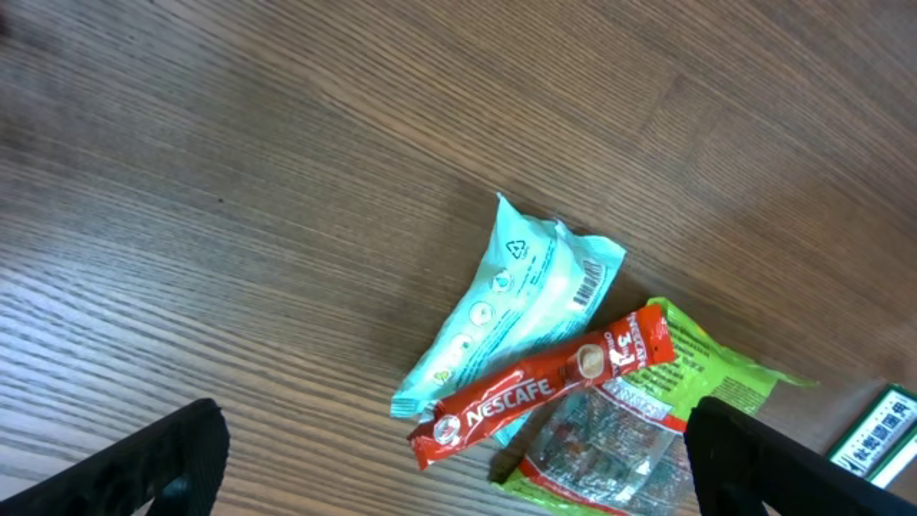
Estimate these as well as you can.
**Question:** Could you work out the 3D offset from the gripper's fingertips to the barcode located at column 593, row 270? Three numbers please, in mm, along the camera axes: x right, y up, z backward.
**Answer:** (71, 28, -146)

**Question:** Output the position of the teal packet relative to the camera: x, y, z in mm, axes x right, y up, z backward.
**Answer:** (33, -24, -230)

